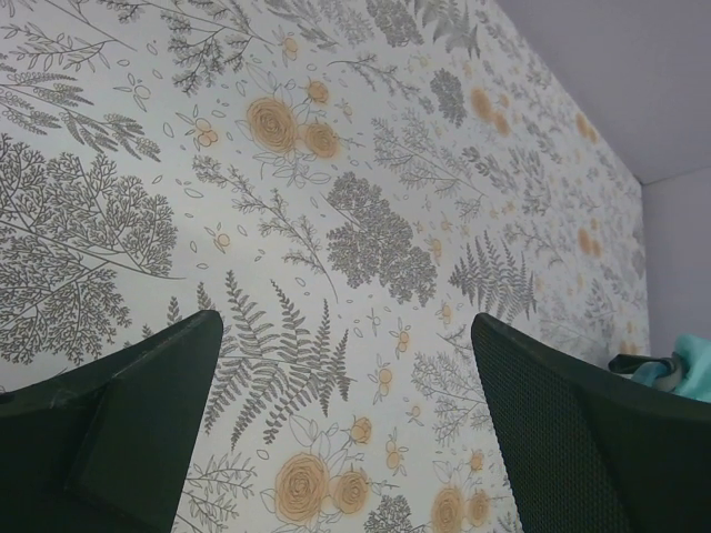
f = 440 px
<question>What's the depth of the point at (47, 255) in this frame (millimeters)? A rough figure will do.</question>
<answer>203 millimeters.</answer>
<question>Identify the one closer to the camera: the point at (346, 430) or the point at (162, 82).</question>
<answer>The point at (162, 82).</answer>
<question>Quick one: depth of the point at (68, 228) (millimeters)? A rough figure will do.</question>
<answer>210 millimeters.</answer>
